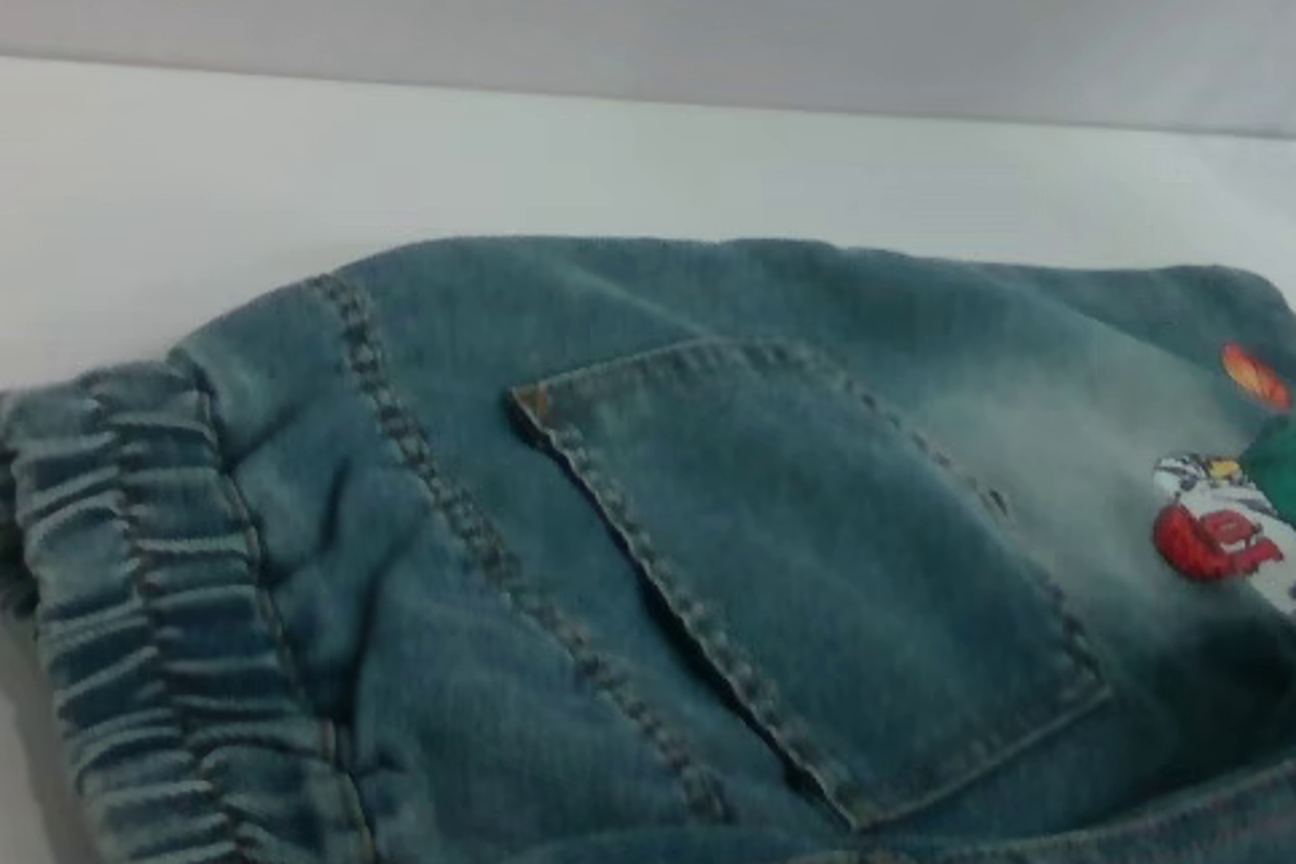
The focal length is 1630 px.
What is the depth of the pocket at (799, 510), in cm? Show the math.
True size ≈ 14.4 cm
Endpoints: (682, 345), (986, 772)
Apparent size = √((986 - 682)² + (772 - 345)²) = 524 px
Distance from the camera = focal length × true size / apparent size = 1630 × 14.4 / 524 = 44.8 cm
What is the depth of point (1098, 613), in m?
0.48
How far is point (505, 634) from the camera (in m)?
0.37
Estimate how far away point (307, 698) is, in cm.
34.0
